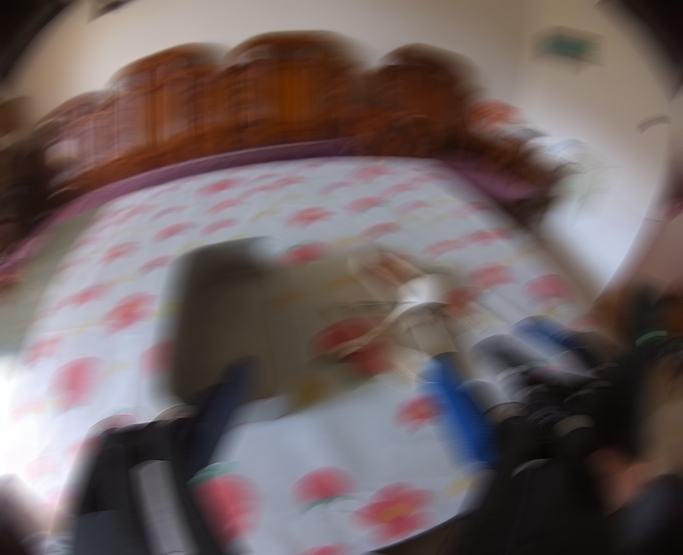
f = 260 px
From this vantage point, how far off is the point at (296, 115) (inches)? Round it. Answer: Roughly 43 inches
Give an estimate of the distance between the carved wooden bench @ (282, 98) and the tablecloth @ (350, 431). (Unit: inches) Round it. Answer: Roughly 54 inches
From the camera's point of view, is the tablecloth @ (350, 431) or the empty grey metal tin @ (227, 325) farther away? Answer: The empty grey metal tin
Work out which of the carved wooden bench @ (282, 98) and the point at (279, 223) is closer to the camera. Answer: The point at (279, 223)
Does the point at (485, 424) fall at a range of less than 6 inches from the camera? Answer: Yes
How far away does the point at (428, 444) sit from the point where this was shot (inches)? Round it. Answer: Roughly 8 inches
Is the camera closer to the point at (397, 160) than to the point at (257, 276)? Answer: No
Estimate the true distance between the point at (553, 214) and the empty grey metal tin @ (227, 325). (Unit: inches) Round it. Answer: Roughly 80 inches
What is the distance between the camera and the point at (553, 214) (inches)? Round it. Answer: Roughly 53 inches
